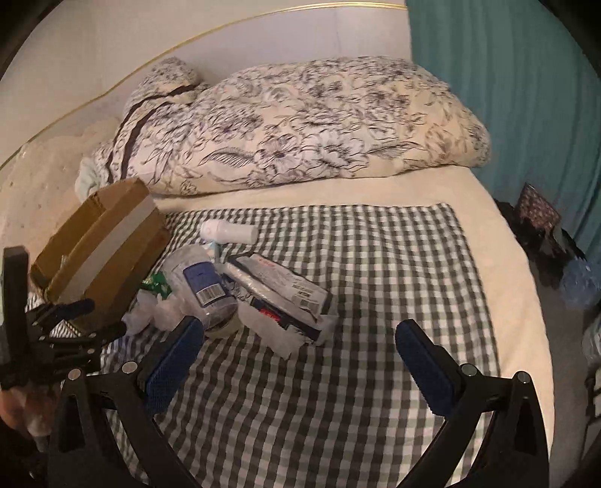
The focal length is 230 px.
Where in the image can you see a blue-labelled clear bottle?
(203,285)

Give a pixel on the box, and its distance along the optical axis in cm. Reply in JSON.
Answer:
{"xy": [101, 244], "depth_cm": 25.7}

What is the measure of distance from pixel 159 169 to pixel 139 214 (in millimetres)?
209

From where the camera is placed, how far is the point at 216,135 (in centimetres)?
45.2

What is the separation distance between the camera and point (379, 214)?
359mm

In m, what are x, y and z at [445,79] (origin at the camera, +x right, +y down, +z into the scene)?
(0.703, -0.835, 0.716)

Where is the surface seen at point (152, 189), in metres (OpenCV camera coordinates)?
(-0.397, -0.168, 0.516)

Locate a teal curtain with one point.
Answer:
(507, 94)

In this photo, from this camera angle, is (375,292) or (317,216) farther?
(317,216)

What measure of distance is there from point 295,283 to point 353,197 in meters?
0.238

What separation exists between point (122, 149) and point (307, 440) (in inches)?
30.21

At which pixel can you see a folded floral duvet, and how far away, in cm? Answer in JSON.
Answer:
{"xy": [301, 124], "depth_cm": 44.3}

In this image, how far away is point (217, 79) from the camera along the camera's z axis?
3.080 feet

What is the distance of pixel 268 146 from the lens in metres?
0.444

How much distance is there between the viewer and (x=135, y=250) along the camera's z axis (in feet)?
1.071

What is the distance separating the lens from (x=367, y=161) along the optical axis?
438 mm

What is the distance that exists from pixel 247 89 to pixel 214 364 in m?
0.661

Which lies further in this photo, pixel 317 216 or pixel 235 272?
pixel 317 216

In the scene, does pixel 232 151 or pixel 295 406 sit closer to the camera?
pixel 295 406

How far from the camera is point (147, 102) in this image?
0.512 m

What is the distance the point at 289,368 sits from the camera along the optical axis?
0.746 feet

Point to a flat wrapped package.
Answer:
(286, 289)
